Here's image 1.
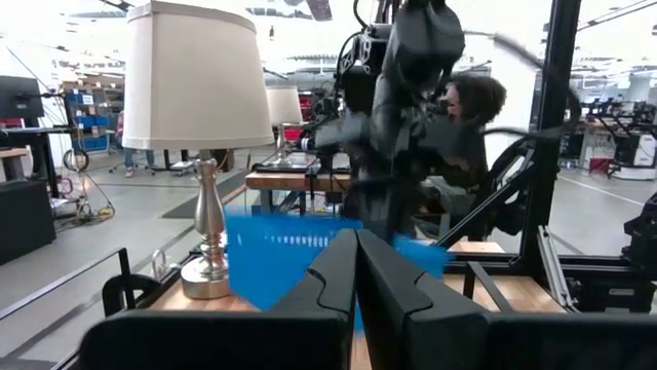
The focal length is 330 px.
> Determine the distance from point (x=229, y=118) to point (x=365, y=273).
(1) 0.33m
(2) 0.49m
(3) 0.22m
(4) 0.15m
(2)
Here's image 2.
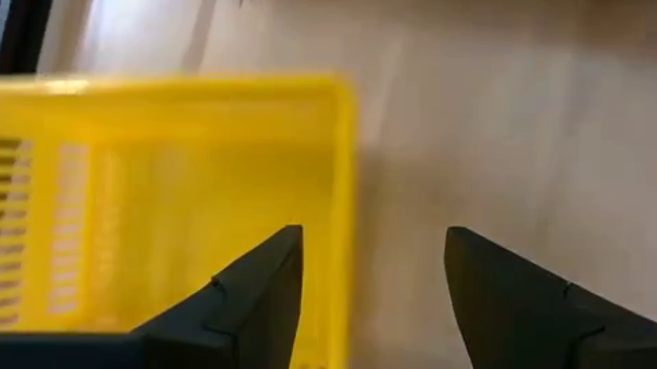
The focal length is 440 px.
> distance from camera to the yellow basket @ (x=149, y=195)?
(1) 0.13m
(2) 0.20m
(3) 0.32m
(2)
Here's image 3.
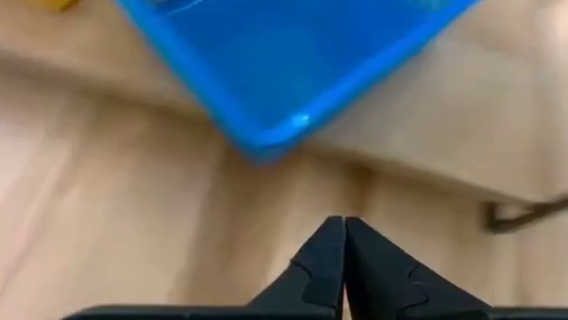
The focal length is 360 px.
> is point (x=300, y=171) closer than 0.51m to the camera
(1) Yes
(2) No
(1)
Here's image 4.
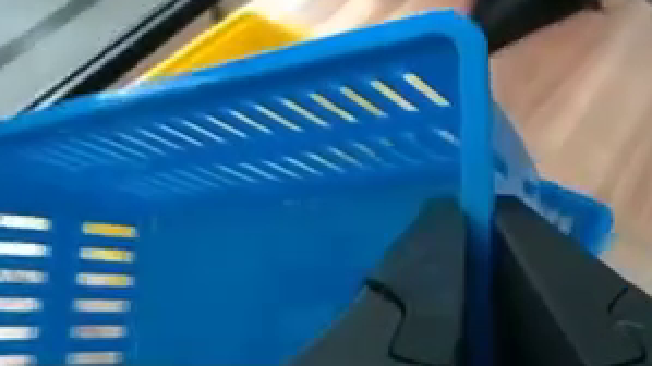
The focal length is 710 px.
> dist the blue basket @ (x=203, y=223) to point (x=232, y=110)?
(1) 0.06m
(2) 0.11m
(1)
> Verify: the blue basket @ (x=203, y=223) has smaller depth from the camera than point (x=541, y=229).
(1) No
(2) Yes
(1)
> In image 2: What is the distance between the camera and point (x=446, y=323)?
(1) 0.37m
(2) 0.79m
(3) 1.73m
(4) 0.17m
(4)
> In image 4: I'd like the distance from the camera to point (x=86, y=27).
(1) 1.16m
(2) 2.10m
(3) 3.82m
(2)
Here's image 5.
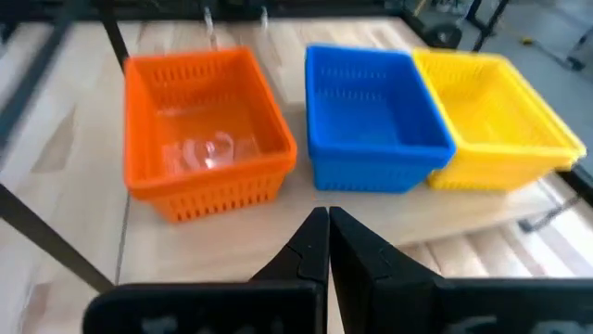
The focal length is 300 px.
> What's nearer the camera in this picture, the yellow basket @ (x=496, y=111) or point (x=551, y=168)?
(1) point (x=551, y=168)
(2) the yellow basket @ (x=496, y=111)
(1)
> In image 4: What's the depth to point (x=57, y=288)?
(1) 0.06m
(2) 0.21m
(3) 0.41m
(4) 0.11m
(2)
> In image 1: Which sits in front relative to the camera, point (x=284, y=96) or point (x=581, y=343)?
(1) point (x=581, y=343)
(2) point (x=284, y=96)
(1)
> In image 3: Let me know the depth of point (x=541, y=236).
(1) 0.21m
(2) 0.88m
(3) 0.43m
(1)
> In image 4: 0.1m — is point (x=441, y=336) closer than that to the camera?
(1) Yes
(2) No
(1)
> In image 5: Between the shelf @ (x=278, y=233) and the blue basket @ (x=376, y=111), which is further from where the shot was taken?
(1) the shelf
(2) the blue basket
(2)
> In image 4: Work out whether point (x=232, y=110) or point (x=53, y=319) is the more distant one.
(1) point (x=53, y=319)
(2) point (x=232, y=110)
(1)
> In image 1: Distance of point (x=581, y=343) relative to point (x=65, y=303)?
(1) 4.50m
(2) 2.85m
(2)
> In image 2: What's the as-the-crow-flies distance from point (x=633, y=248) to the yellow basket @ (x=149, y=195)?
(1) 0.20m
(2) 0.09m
(1)
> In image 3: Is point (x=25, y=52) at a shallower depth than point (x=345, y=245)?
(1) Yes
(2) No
(2)
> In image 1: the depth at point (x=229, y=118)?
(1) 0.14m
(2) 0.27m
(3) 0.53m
(3)
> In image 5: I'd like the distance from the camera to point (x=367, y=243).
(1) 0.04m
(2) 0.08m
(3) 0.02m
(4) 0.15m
(2)
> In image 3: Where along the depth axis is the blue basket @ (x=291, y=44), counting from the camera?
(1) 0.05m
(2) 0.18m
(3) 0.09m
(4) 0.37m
(2)
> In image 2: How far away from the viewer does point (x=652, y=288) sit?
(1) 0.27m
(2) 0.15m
(2)
